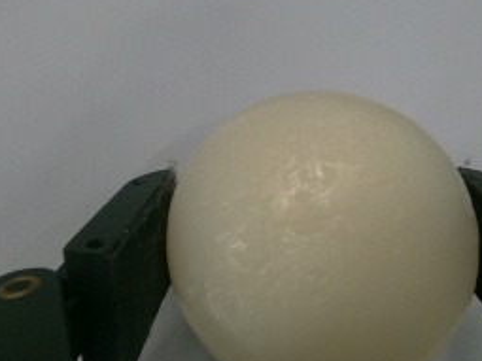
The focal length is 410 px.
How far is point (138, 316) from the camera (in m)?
0.074
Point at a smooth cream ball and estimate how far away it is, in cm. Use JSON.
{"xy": [324, 240], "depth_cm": 7.1}
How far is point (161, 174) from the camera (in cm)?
9.2
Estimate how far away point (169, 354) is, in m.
0.103
